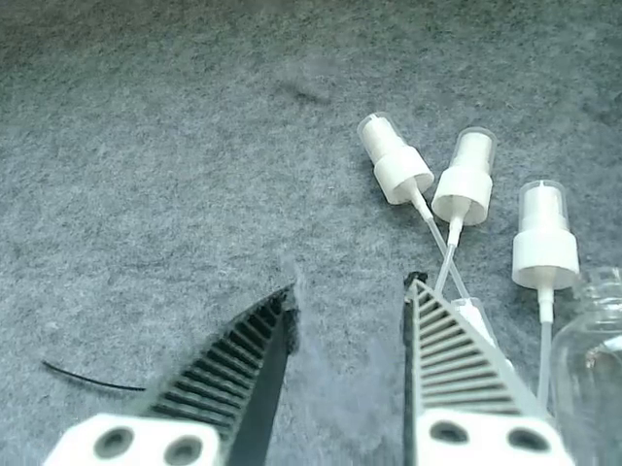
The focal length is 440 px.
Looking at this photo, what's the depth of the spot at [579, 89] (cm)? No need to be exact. ~21 cm.
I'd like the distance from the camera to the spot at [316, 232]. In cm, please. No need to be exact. ~21 cm.
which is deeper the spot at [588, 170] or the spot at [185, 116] The spot at [185, 116].
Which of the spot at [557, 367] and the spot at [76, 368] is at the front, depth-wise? The spot at [557, 367].
